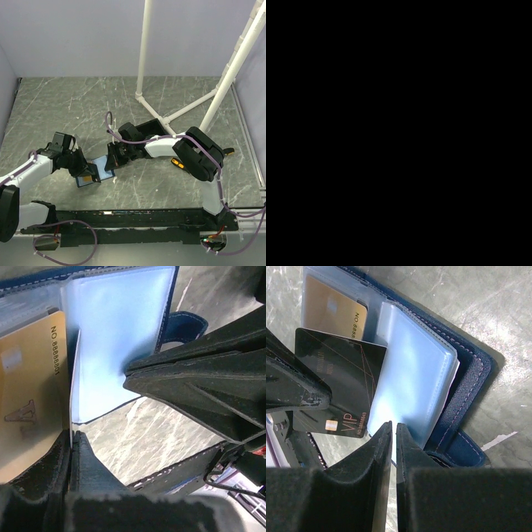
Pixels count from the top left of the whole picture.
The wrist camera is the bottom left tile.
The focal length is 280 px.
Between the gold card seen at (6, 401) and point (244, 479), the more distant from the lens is point (244, 479).
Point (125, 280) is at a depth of 5.4 inches.
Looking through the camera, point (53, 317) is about 4.2 inches away.
